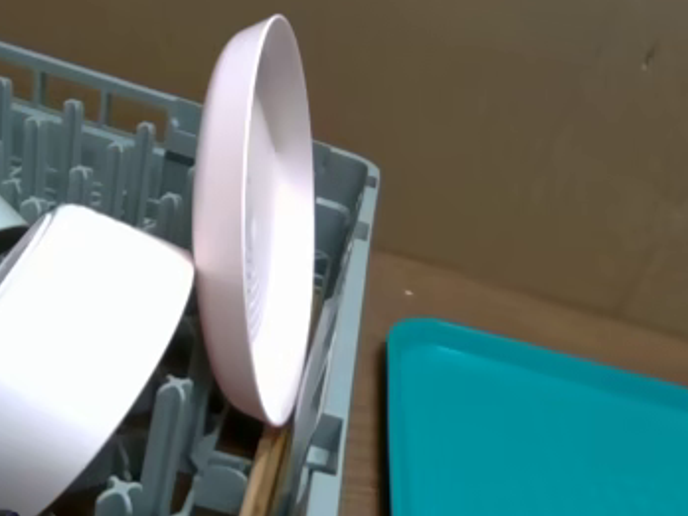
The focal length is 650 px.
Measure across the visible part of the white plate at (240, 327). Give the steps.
Real size ≈ 15.2 cm
Edge pixels: (254, 26), (254, 416)
Apparent size = 416 − 26 = 390 px
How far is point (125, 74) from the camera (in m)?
0.558
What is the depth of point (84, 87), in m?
0.488
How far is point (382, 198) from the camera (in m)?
0.602
